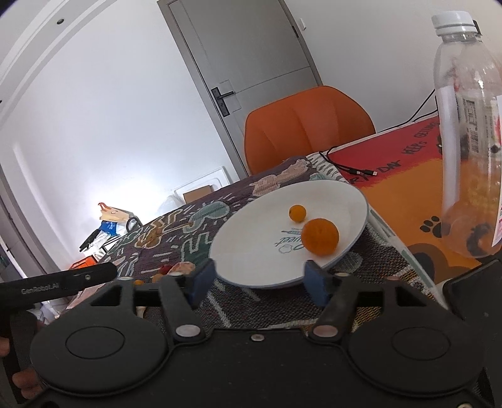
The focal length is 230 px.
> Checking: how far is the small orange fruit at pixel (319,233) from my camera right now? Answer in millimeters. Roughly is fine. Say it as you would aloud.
two hundred forty-one millimetres
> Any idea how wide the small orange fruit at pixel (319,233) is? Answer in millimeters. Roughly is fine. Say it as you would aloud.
forty-two millimetres
